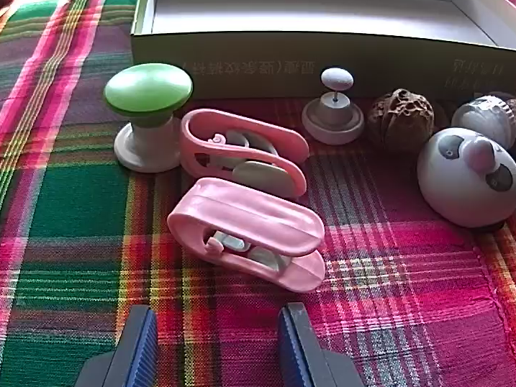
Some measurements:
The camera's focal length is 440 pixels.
Query: If the image's left-right axis were reversed, which side of the pink clip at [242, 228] would the green-topped mushroom knob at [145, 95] be on: left or right?
Result: right
Query: Which side of the green-topped mushroom knob do I nudge, left or right, so it ends up farther from the middle of the image?
Result: right
Query: Cropping slivers off the image's lower edge, which object is lost sooner, the pink clip or the green-topped mushroom knob?
Result: the pink clip
Query: If objects were handed over in order from the top of the image to the bottom, which of the green-topped mushroom knob or the pink clip would be handed over first?
Result: the green-topped mushroom knob
